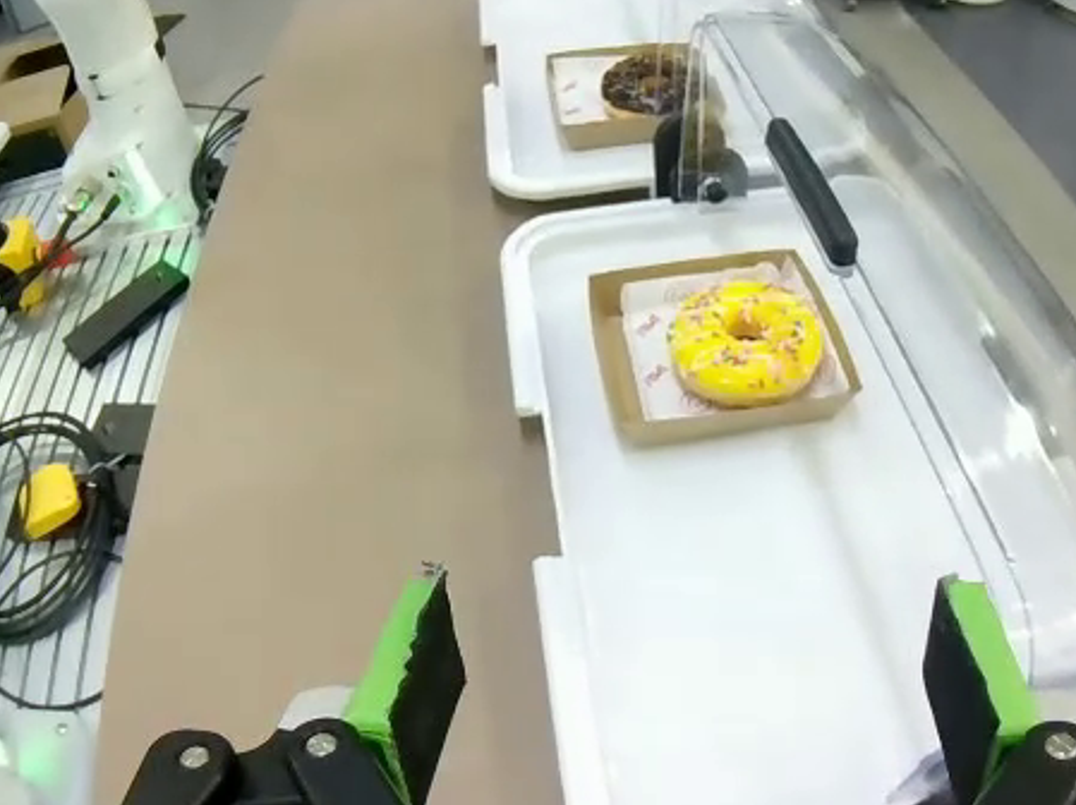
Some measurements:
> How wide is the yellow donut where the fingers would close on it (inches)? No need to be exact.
4 inches
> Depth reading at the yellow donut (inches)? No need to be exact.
20 inches
